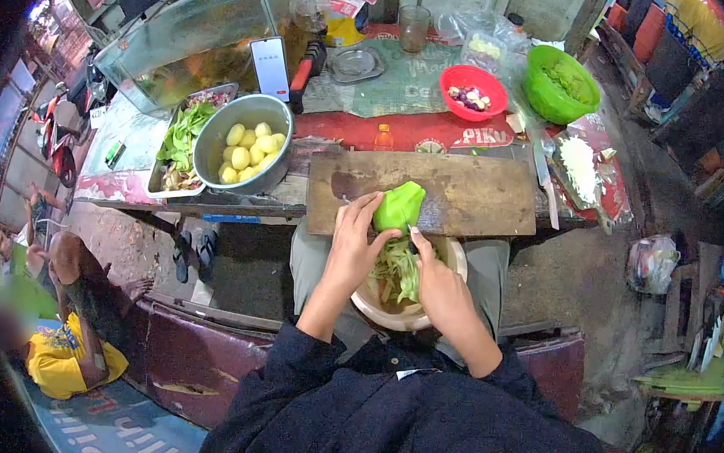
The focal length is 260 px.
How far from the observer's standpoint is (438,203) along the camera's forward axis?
1.422 ft

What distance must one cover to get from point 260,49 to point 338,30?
230mm

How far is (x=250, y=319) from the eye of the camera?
0.864 m

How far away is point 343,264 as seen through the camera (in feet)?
1.199

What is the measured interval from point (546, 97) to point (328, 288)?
2.032 ft

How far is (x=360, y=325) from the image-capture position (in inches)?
20.12

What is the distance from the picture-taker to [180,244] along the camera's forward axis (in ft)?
3.811

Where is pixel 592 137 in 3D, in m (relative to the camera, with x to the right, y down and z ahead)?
(0.642, -0.242, 0.483)

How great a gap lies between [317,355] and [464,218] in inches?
13.12

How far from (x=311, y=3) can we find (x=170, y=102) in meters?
0.509

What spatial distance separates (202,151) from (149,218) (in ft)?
4.236

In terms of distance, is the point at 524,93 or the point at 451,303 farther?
the point at 524,93

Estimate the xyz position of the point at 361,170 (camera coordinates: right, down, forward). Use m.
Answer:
(-0.001, -0.096, 0.445)

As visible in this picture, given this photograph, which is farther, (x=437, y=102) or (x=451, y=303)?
(x=437, y=102)

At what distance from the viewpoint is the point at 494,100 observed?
0.495 m

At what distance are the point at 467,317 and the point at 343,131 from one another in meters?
0.418

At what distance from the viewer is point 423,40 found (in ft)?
1.804

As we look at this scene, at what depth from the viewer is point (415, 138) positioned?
1.649 feet

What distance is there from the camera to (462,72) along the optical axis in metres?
0.492

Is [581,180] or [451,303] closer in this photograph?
[451,303]

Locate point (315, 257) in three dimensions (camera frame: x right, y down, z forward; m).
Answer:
(-0.085, 0.058, 0.478)
